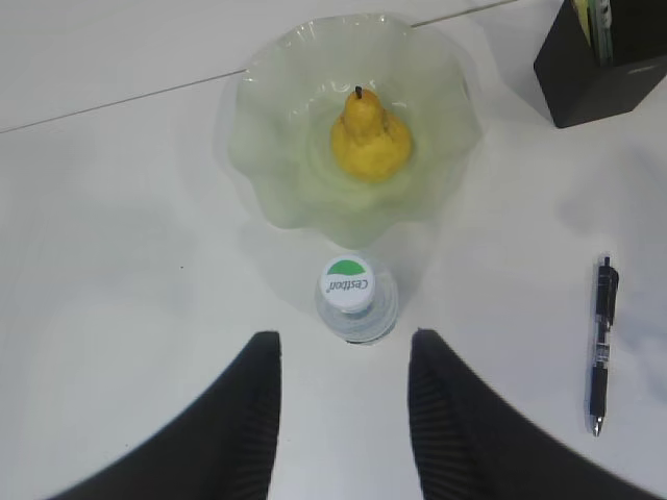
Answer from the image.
Question: If the yellow pear gets picked up only if it is not closer to the camera than the bottle at (355, 292), does the yellow pear get picked up?
a. no
b. yes
Answer: b. yes

Question: If a portrait-mode effect kept the foreground crisp and blurred the background, which of the bottle at (355, 292) or the yellow pear would end up blurrier?
a. the bottle
b. the yellow pear
Answer: b. the yellow pear

